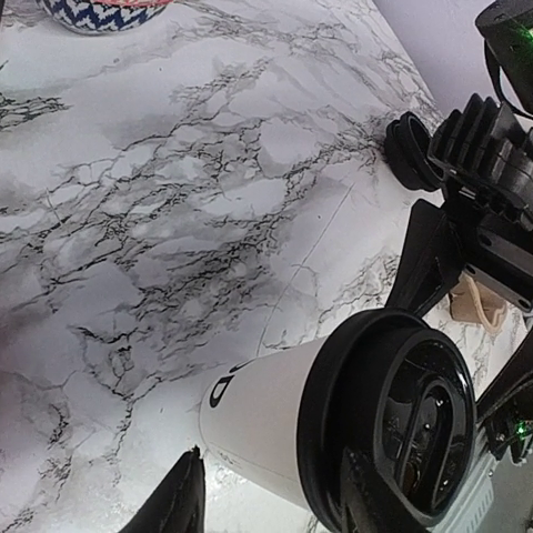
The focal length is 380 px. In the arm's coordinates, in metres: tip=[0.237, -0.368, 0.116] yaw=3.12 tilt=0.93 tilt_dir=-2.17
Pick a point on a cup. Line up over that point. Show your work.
Cup: pixel (269, 416)
Going straight down, the gripper lands at: (152, 430)
Error right in the image ≈ 0.015 m
Error up in the image ≈ 0.013 m
Image right, in the arm's axes = (cos(yaw), sin(yaw)) = (cos(3.12), sin(3.12)) = (-1.000, 0.022)
Image up, in the arm's axes = (-sin(yaw), cos(yaw)) = (-0.022, -1.000)
Move = error right × image right + error up × image up = 0.015 × (-1.000, 0.022) + 0.013 × (-0.022, -1.000) = (-0.015, -0.013) m
Goal = tip + move = (0.237, -0.368) + (-0.015, -0.013) = (0.222, -0.381) m
Length of the move = √((-0.015)² + (-0.013)²) = 0.01985 m
Lined up before moving (within 0.02 m)? 0.01985 < 0.02, so yes
